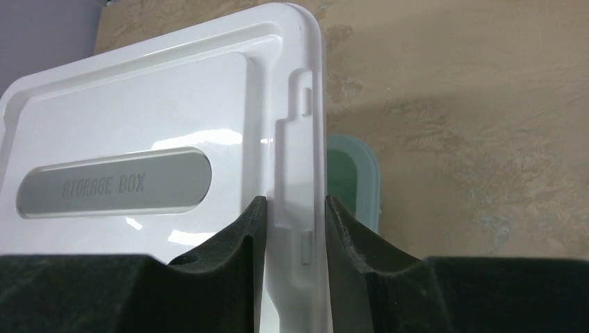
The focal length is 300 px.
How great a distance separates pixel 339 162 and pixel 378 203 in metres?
0.040

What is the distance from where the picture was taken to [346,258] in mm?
76

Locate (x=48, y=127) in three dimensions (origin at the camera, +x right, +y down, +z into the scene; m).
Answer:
(-0.193, -0.034, 0.228)

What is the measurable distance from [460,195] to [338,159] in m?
0.164

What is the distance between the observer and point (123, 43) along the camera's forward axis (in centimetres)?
61.6

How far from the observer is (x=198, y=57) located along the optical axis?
194 millimetres

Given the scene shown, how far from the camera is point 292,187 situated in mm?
148

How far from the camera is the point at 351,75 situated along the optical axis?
1.235 ft

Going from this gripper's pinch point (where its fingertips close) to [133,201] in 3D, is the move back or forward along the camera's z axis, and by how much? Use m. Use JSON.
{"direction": "forward", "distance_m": 0.028}

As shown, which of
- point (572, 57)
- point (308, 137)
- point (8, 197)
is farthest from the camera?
point (572, 57)

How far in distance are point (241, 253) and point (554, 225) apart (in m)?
0.306

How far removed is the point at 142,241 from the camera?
0.168 meters

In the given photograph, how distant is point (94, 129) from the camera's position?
0.683 feet

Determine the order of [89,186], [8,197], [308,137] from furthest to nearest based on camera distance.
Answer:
[8,197] → [89,186] → [308,137]

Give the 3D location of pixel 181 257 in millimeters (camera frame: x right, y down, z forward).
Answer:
(-29, 21, 73)

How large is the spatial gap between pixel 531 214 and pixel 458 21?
21.5 cm

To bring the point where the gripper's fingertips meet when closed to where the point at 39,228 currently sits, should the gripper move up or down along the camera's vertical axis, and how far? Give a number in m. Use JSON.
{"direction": "down", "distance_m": 0.023}

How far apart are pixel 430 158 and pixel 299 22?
0.220m

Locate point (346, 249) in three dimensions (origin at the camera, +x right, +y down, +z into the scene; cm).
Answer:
(1.3, 2.1, 8.3)

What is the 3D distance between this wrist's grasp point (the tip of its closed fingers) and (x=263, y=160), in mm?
30

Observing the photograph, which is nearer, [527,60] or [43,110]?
[43,110]

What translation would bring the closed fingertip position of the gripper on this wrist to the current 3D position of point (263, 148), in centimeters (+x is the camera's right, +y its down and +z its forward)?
(-1.8, -2.7, 1.3)

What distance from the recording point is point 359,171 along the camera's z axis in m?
0.202

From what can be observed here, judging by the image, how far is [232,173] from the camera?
15.9 cm

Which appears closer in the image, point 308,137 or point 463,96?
point 308,137

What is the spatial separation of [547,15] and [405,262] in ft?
1.169

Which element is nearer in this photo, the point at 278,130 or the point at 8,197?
the point at 278,130
